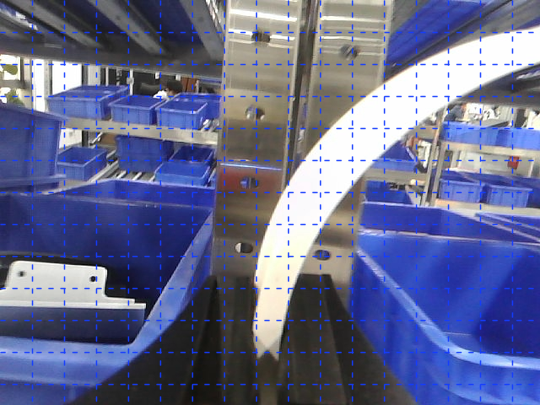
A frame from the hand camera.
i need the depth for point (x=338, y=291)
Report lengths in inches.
11.2 inches.
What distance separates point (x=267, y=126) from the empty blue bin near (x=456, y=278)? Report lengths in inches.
21.2 inches.
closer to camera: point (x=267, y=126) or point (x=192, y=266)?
Point (x=267, y=126).
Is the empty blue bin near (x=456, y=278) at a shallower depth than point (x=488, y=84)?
Yes.
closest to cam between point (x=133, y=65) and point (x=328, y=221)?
Point (x=328, y=221).
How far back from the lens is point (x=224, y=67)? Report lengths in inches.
10.4 inches.
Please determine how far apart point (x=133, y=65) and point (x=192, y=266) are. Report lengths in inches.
29.4 inches.
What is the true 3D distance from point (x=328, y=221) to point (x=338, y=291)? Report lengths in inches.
2.0 inches.
